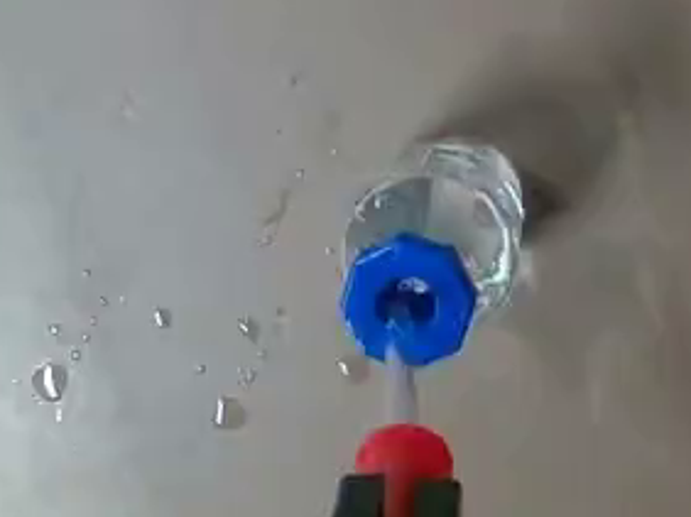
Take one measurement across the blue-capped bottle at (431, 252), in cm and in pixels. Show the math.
Actual span ~ 5.4 cm
Edges: (343, 242), (519, 263)
Span in the image = sqrt((519 - 343)**2 + (263 - 242)**2) = 177 px
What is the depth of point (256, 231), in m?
0.36
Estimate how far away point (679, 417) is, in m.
0.36
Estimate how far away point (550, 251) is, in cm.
35.2
